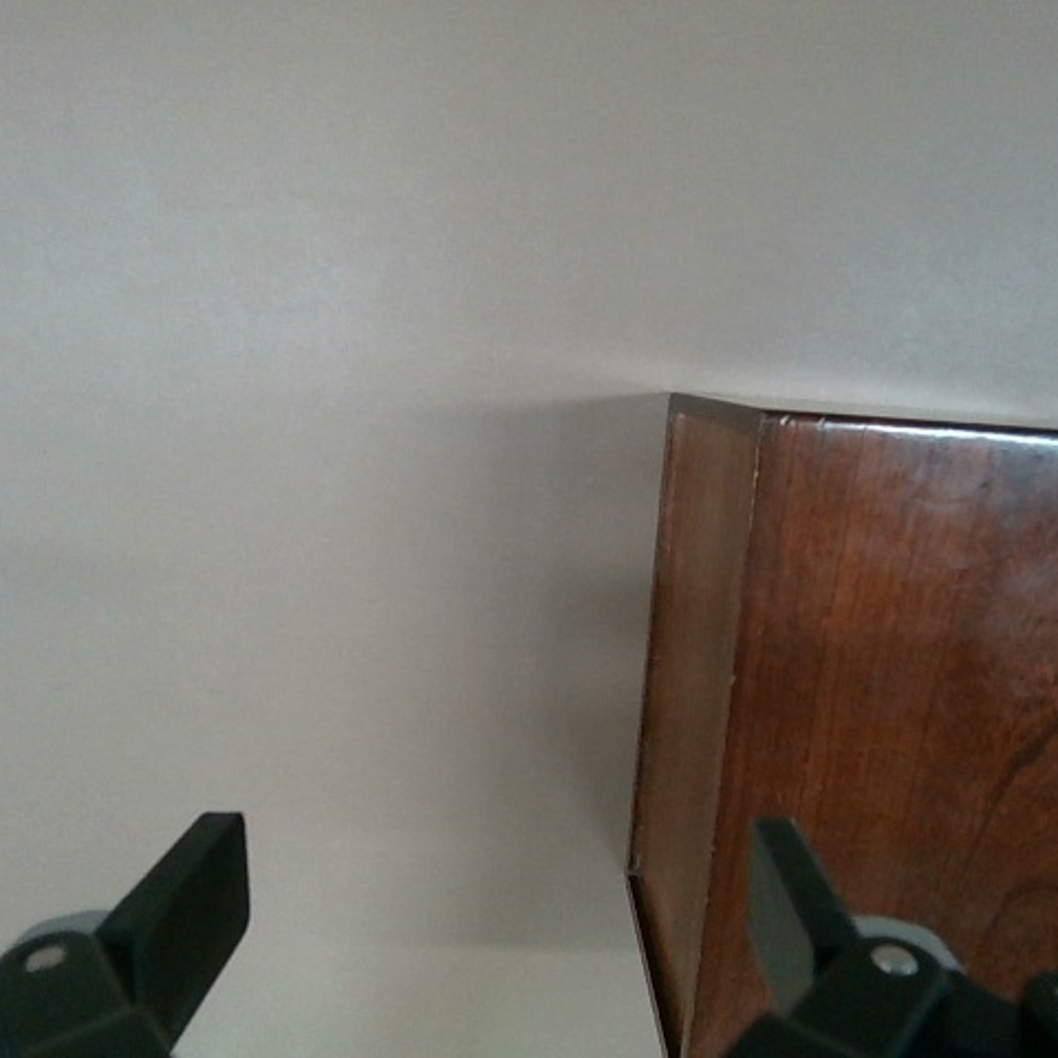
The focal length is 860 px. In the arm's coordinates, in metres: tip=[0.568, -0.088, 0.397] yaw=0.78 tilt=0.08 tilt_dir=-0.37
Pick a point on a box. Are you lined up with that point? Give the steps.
Box: pixel (944, 728)
Spot straight below the gripper: (515, 533)
Error right in the image: about 0.187 m
Error up in the image: about -0.057 m
Image right, in the arm's axes = (cos(yaw), sin(yaw)) = (cos(0.78), sin(0.78)) = (0.711, 0.703)
Image up, in the arm's axes = (-sin(yaw), cos(yaw)) = (-0.703, 0.711)
Move = error right * image right + error up * image up = 0.187 * (0.711, 0.703) + (-0.057) * (-0.703, 0.711) = (0.173, 0.091) m
Target = tip + move = (0.568, -0.088) + (0.173, 0.091) = (0.741, 0.003) m
Length of the move = sqrt(0.173^2 + 0.091^2) = 0.195 m
Lined up (within 0.02 m)? 0.195 >= 0.02, so no
